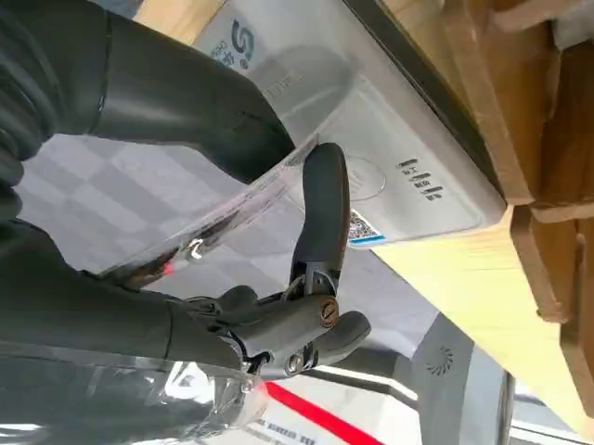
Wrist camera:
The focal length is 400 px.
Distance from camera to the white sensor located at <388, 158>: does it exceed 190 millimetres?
nope
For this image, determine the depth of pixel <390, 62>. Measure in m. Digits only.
0.112
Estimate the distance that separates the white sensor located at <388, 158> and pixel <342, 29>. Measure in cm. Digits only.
4.3
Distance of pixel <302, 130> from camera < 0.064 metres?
nope
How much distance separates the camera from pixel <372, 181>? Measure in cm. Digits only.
14.4
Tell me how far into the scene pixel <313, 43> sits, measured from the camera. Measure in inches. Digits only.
4.4
